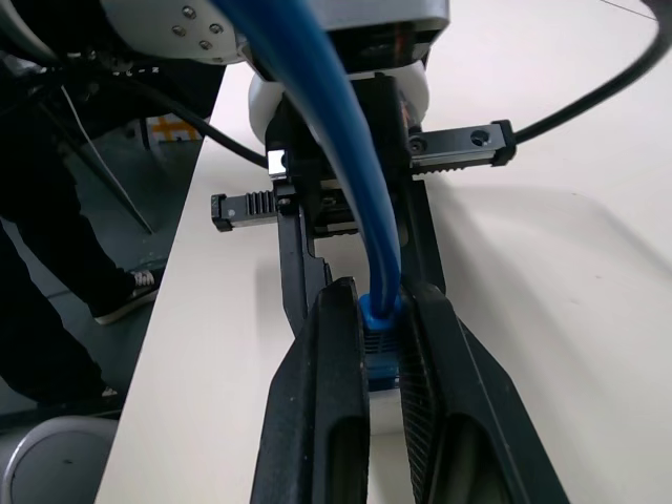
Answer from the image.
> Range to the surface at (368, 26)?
83 millimetres
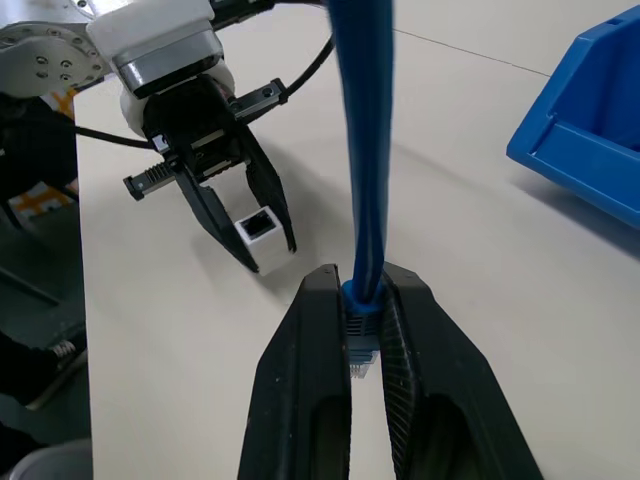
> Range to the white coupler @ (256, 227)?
192 millimetres
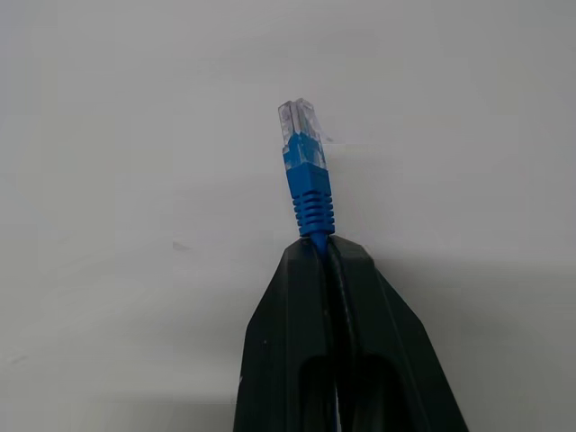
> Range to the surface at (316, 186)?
93 millimetres
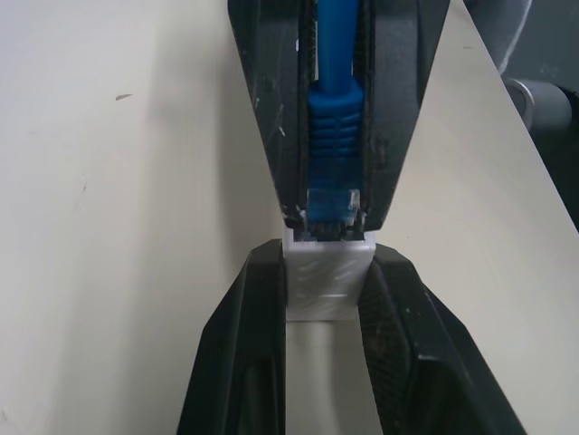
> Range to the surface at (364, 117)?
61 millimetres
